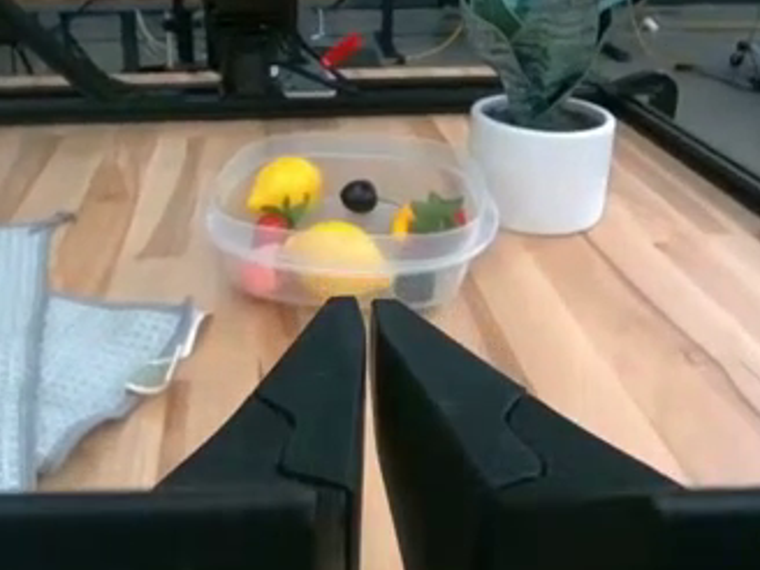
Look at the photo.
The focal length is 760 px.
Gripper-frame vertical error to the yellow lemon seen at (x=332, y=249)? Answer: down by 10.8 centimetres
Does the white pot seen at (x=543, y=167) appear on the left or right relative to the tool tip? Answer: right
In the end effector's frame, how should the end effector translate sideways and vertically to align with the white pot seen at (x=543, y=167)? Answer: right by 13.8 centimetres / down by 9.6 centimetres
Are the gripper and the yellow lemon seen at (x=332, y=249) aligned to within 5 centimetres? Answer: no
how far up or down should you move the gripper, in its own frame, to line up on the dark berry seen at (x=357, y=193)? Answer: down by 12.1 centimetres
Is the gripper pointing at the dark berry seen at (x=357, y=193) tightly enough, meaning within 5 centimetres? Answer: no
